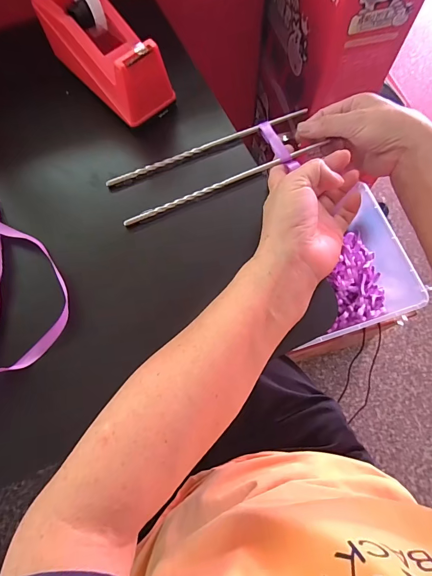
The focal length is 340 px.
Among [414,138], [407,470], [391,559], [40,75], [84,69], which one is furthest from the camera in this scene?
[407,470]

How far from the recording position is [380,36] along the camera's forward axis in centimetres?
42.2

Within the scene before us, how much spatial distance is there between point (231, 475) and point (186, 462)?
0.19 meters

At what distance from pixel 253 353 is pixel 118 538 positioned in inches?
5.51

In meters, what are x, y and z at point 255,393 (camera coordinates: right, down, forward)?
(0.050, 0.133, 0.435)

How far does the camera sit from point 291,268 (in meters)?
0.25

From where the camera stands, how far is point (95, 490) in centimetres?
20.2

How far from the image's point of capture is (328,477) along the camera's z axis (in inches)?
14.90

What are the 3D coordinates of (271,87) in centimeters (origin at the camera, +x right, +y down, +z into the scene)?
(10.1, -36.5, 62.8)

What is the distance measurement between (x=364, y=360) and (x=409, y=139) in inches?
33.54

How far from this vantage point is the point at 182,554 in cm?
29.8

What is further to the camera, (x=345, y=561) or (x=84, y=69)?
(x=84, y=69)

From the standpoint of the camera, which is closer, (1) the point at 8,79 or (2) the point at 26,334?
(2) the point at 26,334

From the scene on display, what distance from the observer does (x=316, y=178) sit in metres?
0.27

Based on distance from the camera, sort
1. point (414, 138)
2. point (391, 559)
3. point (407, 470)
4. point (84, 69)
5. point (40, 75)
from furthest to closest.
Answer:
point (407, 470) → point (40, 75) → point (84, 69) → point (414, 138) → point (391, 559)

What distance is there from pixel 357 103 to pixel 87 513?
0.41 m

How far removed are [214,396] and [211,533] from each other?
0.523ft

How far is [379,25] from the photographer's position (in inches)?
15.99

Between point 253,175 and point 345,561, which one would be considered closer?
point 345,561

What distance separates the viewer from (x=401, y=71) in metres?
1.57

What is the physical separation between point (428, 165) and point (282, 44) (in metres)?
0.36

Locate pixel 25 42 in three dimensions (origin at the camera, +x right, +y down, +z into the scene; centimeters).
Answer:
(-23.2, -29.9, 42.0)

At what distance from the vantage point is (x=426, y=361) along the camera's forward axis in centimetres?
103.6
